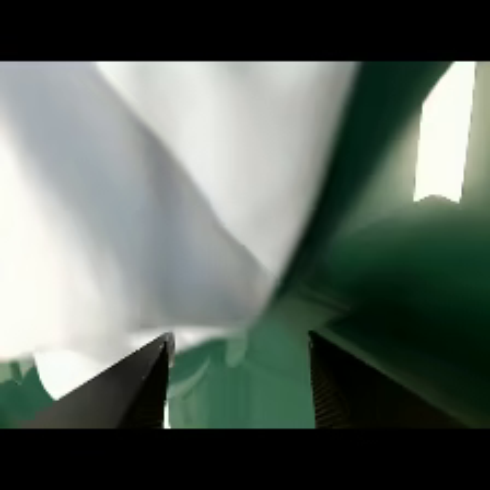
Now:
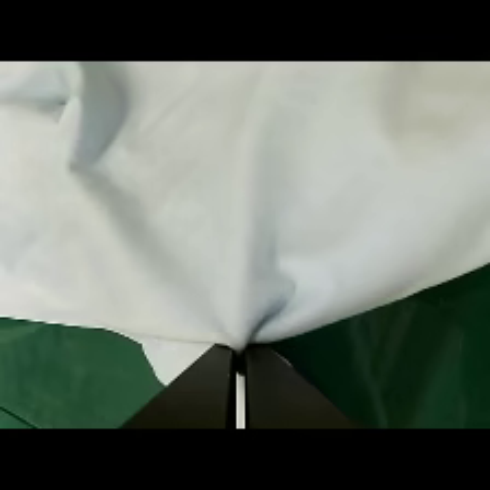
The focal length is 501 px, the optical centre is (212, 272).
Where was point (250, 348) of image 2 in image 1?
on the gripper
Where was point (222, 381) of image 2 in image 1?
on the gripper
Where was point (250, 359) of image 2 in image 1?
on the gripper
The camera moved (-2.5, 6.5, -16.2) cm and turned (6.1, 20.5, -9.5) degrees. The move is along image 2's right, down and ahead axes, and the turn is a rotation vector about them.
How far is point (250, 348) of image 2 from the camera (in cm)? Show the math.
Match in image 1: it moves with the camera, so can't triangulate
Depth ≈ 14.8 cm
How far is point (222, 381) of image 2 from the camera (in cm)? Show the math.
Match in image 1: it moves with the camera, so can't triangulate
Depth ≈ 12.7 cm
